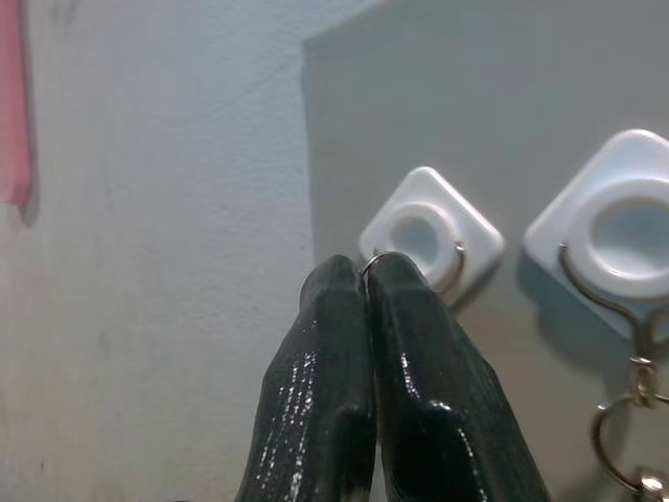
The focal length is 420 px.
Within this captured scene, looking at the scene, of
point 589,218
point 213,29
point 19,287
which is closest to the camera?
point 589,218

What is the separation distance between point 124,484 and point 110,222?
198 millimetres

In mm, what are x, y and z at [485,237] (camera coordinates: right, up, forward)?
(43, 3, 123)

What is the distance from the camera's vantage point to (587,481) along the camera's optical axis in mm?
106

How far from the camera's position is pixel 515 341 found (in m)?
0.12

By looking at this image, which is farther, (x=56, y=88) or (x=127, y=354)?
(x=56, y=88)

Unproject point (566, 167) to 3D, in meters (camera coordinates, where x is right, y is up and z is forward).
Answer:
(0.058, 0.020, 0.108)

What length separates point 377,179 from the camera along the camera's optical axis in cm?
15.0

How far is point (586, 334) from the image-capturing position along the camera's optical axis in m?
0.11

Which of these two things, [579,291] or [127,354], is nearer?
[579,291]

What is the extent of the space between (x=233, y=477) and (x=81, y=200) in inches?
10.35

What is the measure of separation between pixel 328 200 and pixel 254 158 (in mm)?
53

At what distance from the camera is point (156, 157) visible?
0.27 m

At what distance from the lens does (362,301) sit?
7.4 centimetres

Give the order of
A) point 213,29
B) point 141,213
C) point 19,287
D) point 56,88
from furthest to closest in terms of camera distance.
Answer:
point 19,287, point 56,88, point 141,213, point 213,29

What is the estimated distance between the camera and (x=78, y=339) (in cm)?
37.4

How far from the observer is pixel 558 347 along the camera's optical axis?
11.1cm

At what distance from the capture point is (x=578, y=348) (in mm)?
108

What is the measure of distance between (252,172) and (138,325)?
0.16m

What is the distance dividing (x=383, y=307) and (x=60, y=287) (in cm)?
42.8

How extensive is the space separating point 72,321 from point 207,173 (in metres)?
0.25

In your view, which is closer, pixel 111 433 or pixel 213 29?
pixel 213 29

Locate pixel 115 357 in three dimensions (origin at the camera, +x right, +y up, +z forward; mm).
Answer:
(-167, -82, 321)
